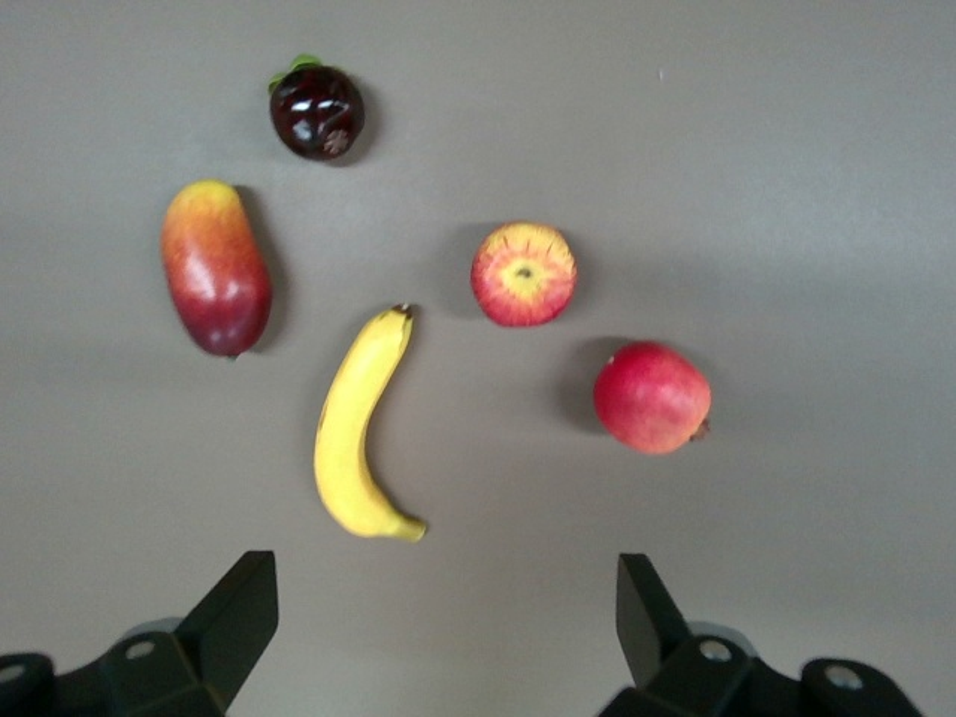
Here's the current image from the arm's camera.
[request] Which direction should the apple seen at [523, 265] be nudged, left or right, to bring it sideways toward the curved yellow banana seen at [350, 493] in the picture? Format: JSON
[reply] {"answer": "left"}
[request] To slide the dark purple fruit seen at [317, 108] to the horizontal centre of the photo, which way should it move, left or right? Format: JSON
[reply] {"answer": "right"}
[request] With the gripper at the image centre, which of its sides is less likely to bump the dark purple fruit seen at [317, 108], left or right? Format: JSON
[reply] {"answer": "right"}
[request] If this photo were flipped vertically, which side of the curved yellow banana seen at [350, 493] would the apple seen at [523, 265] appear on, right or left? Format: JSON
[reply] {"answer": "right"}
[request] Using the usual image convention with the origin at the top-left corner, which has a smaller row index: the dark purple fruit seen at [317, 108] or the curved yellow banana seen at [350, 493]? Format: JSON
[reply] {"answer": "the dark purple fruit"}
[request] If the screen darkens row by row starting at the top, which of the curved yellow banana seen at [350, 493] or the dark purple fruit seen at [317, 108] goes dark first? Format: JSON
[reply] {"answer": "the dark purple fruit"}
